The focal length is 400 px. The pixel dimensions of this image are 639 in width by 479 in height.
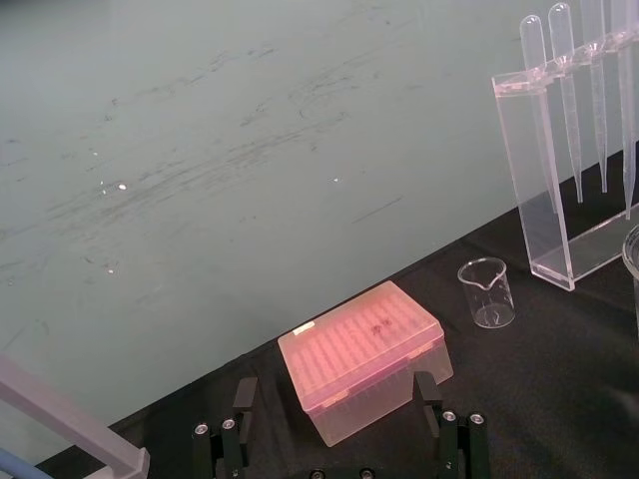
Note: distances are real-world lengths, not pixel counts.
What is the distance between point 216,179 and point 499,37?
0.544m

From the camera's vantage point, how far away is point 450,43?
66.1 centimetres

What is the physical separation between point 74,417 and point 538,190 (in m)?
0.419

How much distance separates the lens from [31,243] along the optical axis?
56.3 cm

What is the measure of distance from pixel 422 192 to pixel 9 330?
709 mm

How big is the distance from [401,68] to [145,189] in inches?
17.66

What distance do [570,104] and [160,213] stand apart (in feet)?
1.753

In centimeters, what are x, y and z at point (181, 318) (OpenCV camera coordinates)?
(-23.8, 13.3, 66.5)

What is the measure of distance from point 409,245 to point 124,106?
20.68 inches

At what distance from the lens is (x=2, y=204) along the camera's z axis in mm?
537

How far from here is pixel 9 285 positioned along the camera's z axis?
1.879ft

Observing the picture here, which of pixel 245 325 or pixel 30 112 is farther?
pixel 245 325

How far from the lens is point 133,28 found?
524mm

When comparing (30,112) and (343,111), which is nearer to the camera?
(30,112)

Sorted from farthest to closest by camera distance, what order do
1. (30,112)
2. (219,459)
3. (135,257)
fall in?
(135,257) → (30,112) → (219,459)

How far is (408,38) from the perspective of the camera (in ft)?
2.091

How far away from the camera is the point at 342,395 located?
28.1cm

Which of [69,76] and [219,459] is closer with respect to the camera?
[219,459]

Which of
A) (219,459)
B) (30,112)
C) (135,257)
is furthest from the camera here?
(135,257)

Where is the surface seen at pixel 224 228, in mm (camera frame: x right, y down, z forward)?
(-159, -19, 639)

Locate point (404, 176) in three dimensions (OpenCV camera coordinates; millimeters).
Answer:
(146, -114, 708)

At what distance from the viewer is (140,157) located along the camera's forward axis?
57.1 cm

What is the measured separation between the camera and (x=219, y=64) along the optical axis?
22.31 inches
